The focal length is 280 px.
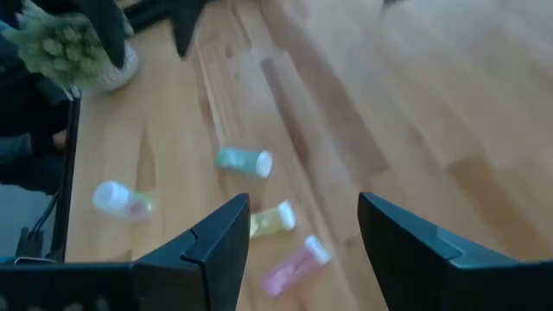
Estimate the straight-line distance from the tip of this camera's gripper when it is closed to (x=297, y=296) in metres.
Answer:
0.189

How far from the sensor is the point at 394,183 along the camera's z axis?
285 mm

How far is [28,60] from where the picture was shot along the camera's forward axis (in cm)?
38.3

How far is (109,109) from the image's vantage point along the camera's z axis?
0.457 meters

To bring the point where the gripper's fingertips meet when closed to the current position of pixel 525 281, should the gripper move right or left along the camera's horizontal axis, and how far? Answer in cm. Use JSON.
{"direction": "right", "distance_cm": 2.6}

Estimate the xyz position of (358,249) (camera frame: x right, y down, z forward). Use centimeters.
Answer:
(7.2, 8.9, 26.6)

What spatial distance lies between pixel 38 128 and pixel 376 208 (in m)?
1.121

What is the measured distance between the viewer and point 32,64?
15.09 inches

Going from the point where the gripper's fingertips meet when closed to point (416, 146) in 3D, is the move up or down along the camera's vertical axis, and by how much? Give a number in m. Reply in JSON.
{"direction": "up", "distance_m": 0.028}

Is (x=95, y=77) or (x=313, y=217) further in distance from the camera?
(x=95, y=77)

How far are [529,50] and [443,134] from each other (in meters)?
0.144

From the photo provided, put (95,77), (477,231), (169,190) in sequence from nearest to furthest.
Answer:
(477,231), (169,190), (95,77)

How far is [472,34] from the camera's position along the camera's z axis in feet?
1.117

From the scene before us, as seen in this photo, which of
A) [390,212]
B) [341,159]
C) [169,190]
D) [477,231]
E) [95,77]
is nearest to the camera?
[390,212]

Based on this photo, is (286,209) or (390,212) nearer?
(390,212)

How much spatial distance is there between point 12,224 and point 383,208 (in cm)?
179.8

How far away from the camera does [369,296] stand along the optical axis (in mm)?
246

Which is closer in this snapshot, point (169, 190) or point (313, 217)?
point (313, 217)

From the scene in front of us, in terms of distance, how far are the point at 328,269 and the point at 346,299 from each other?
0.097ft

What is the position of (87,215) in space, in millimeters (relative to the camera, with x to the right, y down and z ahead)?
(-257, 79, 367)

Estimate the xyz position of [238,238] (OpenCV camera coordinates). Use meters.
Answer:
(-0.013, 0.025, 0.085)

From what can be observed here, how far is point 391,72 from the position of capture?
34.6 centimetres

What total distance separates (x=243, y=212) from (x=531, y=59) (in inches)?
15.06

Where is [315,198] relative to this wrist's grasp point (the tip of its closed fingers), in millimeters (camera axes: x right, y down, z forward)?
(25, 27, 190)

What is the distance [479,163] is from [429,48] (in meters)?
0.161

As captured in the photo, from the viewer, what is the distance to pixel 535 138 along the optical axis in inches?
10.61

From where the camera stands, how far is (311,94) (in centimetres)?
36.3
